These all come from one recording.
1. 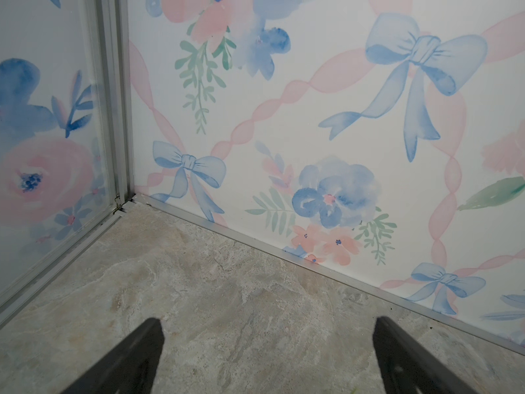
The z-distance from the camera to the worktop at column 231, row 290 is 360 millimetres.
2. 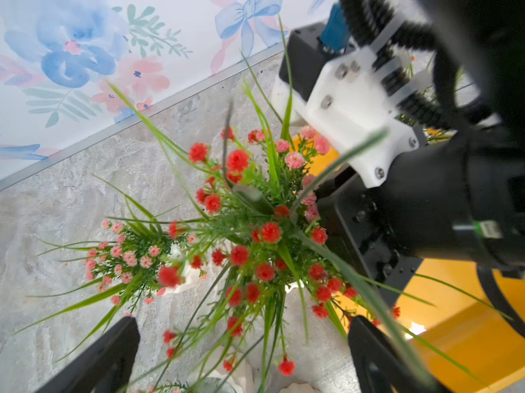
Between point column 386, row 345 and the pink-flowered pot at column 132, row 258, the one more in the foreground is point column 386, row 345.
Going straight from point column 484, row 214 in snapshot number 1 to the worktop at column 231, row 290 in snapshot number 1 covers 442 millimetres.
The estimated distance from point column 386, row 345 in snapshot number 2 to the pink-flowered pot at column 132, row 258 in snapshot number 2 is 205 millimetres.
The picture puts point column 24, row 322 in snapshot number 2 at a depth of 331 millimetres.
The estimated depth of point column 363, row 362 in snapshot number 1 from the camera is 338 millimetres.
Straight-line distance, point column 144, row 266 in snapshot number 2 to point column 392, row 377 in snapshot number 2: 205 millimetres.
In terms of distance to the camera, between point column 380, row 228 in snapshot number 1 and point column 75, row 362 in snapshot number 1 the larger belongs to point column 380, row 228 in snapshot number 1.
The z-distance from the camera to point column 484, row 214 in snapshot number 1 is 362 millimetres.
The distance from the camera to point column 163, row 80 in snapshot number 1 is 351 millimetres.
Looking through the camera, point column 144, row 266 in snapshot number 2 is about 204 millimetres away.
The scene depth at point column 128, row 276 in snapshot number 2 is 209 millimetres.
